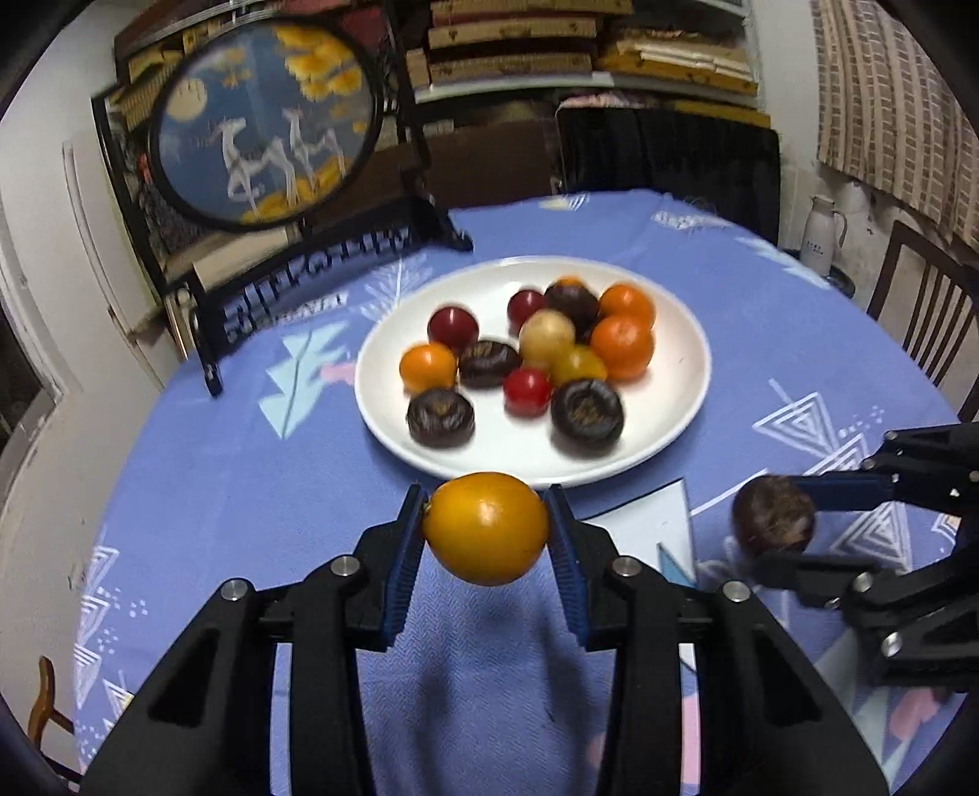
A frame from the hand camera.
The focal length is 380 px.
As the camera sees it, getting the orange fruit at (487,528) to the black stand at (264,123) takes a move of 259mm left, 361mm up and 193mm forward.
Pushing the black stand at (264,123) to the white plate at (680,423) moves it, in depth from the camera, closer
The orange fruit at (487,528) sits, compared with the white plate at (680,423), to the left in the photo.
Sliding the white plate at (680,423) over to the black stand at (264,123) would move it in the image in this vertical direction: up.
